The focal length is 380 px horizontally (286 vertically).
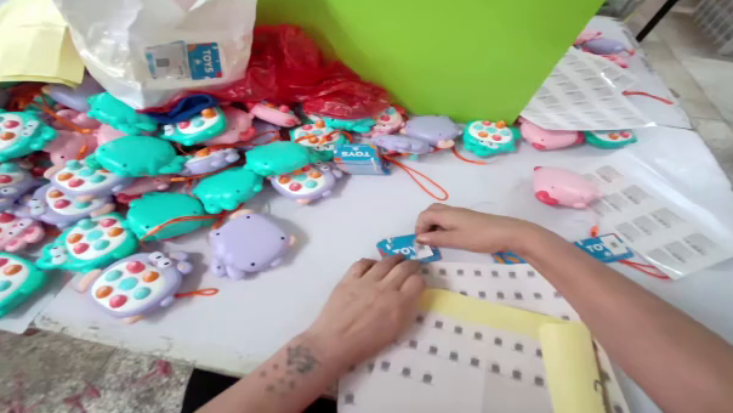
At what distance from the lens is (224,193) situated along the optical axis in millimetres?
463

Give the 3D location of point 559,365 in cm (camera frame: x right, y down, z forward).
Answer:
(17.2, 18.1, 38.3)

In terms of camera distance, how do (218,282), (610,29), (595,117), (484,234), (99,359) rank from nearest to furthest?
1. (484,234)
2. (218,282)
3. (595,117)
4. (610,29)
5. (99,359)

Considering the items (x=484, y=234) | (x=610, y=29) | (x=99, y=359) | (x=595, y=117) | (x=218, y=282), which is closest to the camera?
(x=484, y=234)

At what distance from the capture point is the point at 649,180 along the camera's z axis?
1.835ft

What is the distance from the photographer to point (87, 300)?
0.42 metres

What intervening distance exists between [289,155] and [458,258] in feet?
0.88

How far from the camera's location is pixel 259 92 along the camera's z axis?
1.597 ft

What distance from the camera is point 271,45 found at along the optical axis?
0.50 m

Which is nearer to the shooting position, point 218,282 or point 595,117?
point 218,282

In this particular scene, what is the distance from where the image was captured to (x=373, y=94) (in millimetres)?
541

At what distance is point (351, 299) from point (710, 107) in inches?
96.50

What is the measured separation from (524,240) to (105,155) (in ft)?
1.55

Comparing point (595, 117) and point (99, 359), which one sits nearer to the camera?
point (595, 117)

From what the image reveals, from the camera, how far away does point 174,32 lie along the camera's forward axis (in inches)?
14.94

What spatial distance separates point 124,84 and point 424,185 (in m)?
0.42

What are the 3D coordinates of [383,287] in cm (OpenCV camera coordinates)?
(1.6, 9.9, 39.2)

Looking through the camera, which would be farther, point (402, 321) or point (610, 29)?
point (610, 29)

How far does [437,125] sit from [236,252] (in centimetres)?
37.2

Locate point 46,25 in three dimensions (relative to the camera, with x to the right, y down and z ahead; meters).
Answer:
(-0.421, -0.313, 0.432)

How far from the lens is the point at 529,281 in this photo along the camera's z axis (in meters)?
0.46

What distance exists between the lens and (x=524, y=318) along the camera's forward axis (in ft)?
1.43

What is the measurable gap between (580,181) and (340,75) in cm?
39.5
